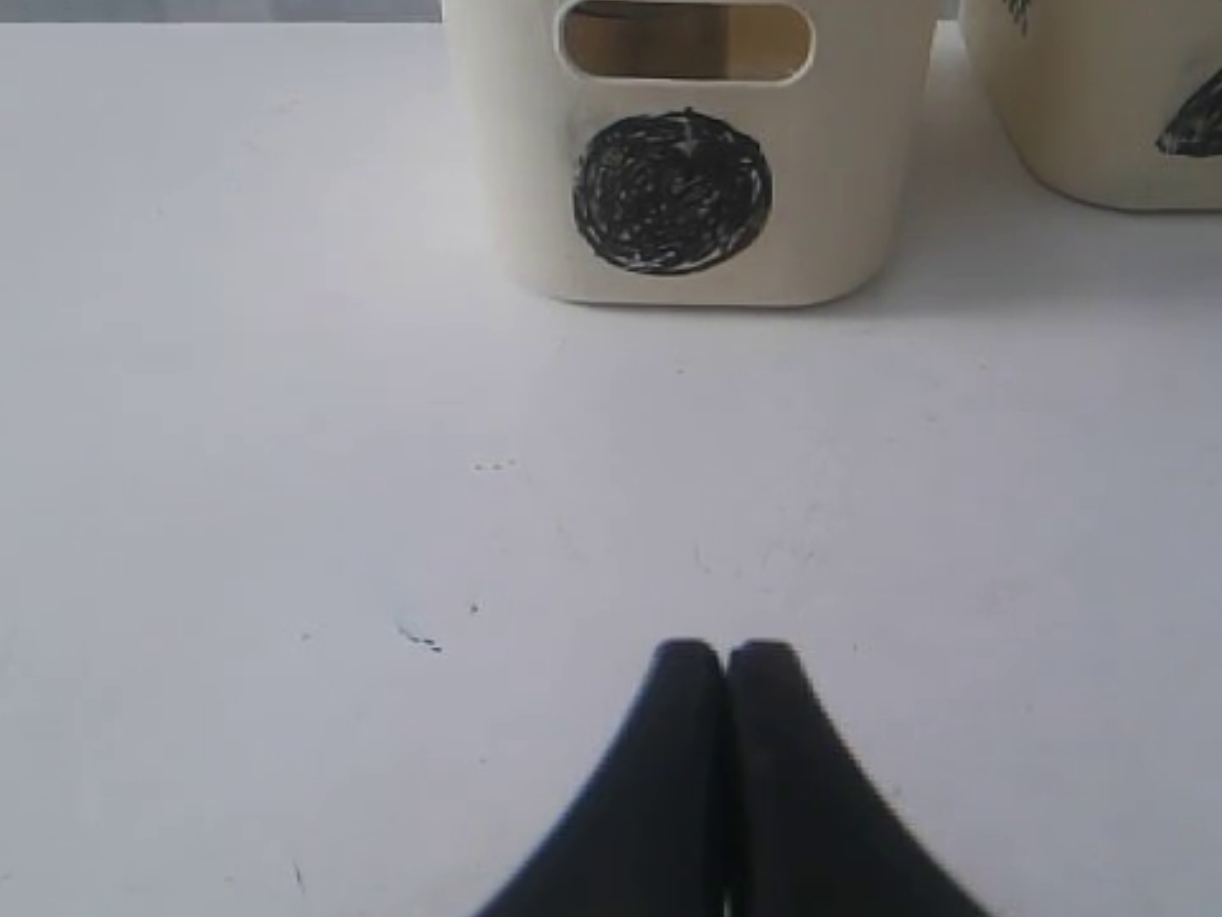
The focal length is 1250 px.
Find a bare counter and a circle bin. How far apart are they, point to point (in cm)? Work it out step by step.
Bare counter: at (204, 483), depth ≈ 37.6 cm
Circle bin: at (865, 227), depth ≈ 44.3 cm
Offset in the image plane ≈ 22.4 cm
Depth offset = 44.3 − 37.6 = 6.7 cm
Total distance = √(offset in the image plane² + depth offset²) = √(22.4² + 6.7²) = 23.4 cm
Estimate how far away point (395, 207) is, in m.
0.523
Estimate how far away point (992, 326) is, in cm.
45.6
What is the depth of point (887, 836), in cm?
8.3
